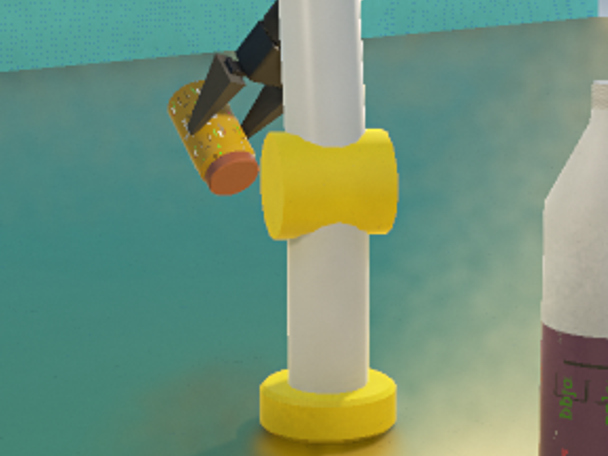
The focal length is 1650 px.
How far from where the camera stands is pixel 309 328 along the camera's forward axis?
1315 millimetres

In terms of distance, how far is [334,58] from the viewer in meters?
1.288

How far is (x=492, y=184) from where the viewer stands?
2481 mm

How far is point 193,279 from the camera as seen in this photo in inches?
73.71

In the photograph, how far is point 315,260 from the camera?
1.302m

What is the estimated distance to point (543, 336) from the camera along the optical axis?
1.060 metres

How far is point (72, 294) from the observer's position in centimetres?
180.7

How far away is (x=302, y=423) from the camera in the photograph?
4.284 ft
